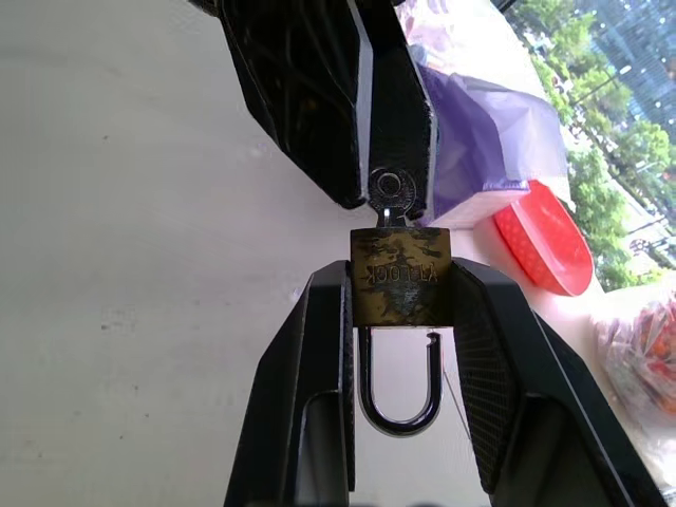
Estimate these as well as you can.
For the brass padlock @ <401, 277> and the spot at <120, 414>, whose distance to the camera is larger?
The spot at <120, 414>
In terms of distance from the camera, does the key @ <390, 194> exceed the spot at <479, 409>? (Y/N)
Y
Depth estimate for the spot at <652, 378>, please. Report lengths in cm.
38.8 cm
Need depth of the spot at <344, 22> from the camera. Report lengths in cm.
8.0 cm
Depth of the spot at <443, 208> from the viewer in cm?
31.1 cm
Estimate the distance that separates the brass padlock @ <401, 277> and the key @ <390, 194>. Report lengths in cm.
2.4 cm
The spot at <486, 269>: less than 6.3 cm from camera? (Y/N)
N
